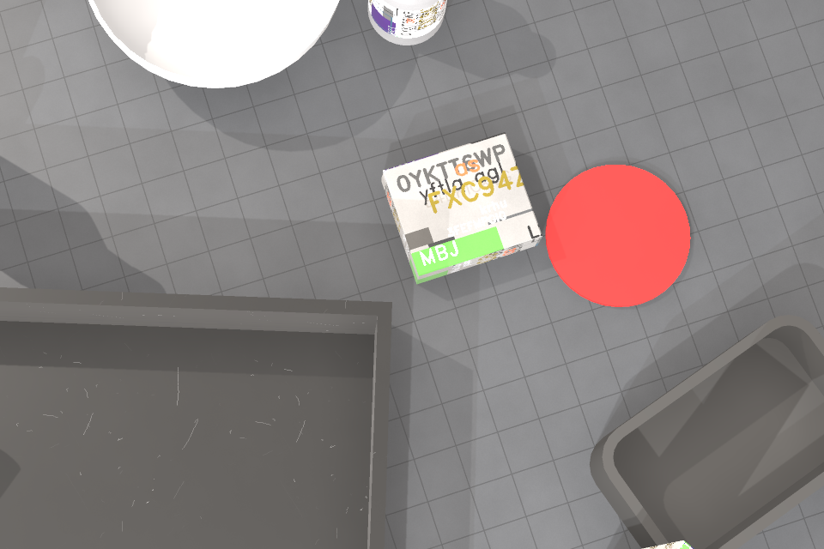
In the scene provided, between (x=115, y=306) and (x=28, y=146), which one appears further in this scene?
(x=28, y=146)

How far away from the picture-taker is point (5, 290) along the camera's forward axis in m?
1.016

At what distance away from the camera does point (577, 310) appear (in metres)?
1.107

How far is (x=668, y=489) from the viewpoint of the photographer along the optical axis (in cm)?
108.4

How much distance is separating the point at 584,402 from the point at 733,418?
0.322 ft

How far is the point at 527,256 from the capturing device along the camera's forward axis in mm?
1113

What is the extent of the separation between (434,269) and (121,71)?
0.831ft

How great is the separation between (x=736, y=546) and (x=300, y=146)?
38.5cm

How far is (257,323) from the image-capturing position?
3.501 feet

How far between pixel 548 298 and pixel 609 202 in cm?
7.7

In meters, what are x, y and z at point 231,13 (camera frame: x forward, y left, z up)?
(1.132, 0.122, 0.177)

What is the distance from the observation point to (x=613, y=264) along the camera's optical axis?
1.110 meters

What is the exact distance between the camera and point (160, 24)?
1.125 meters

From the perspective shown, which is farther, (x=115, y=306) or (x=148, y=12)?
(x=148, y=12)

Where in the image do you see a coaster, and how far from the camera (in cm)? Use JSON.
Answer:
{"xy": [617, 235], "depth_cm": 111.5}

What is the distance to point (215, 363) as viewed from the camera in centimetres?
108.6

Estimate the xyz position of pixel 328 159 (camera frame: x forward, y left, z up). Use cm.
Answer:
(112.0, 5.6, 7.7)
